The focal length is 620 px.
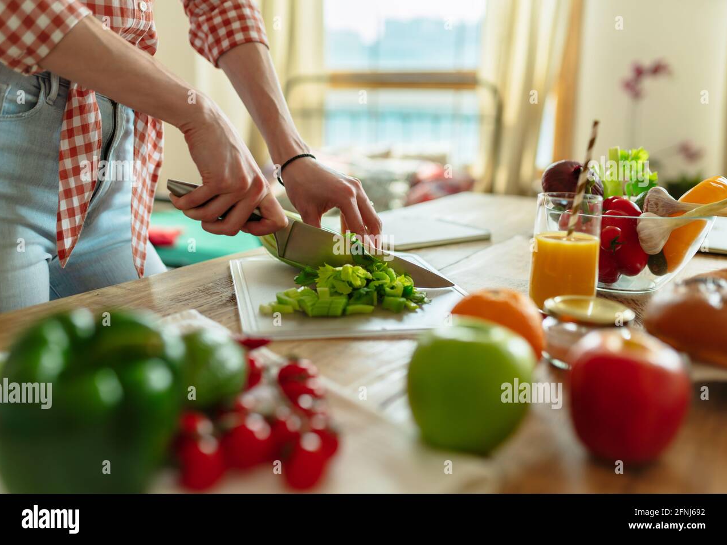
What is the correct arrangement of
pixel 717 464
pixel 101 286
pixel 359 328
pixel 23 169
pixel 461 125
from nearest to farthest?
pixel 717 464
pixel 359 328
pixel 23 169
pixel 101 286
pixel 461 125

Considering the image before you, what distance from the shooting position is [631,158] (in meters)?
1.25

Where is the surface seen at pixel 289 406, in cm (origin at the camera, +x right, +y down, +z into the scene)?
(-6, 11, 52)

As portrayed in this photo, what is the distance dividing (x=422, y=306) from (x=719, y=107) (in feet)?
9.59

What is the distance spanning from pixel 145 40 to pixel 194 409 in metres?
0.89

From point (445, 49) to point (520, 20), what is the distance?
56cm

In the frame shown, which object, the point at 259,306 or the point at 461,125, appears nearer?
the point at 259,306

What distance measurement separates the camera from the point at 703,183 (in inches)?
39.3

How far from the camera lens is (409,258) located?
1.09 metres

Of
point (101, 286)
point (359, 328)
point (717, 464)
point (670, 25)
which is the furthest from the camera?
point (670, 25)

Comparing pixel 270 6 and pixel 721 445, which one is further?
pixel 270 6

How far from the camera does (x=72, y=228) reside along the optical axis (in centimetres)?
102

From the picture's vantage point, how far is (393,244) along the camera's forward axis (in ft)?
4.22

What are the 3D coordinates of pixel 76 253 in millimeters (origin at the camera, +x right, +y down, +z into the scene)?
(-514, -34, 1118)

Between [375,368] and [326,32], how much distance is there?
13.3 ft

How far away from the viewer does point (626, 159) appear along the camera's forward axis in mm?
1244

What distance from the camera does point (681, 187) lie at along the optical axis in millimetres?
3119

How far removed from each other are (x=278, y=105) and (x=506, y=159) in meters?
2.65

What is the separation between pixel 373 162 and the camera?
11.8 ft

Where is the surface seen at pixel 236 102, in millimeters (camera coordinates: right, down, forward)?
(-931, -1245, 4559)

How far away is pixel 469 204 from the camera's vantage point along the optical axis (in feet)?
6.15

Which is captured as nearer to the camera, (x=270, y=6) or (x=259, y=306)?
(x=259, y=306)

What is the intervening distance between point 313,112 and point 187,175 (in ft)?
3.39
